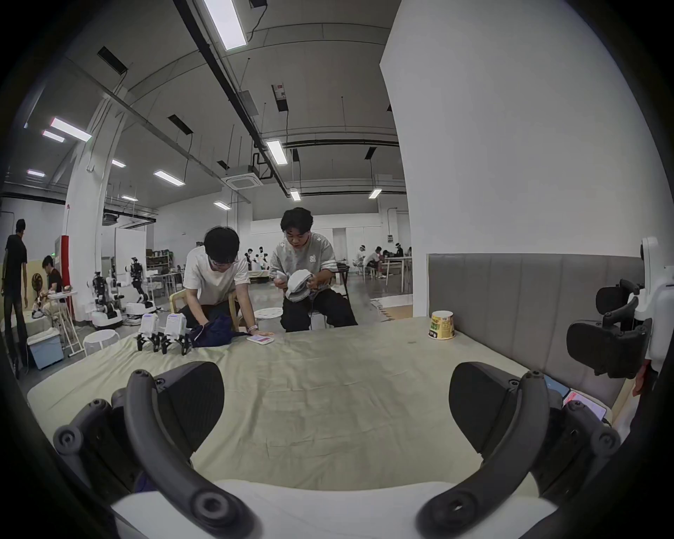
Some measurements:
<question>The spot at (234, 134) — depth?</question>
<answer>485cm</answer>
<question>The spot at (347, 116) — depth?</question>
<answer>463cm</answer>
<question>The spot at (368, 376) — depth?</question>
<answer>58cm</answer>
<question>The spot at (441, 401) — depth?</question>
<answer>41cm</answer>
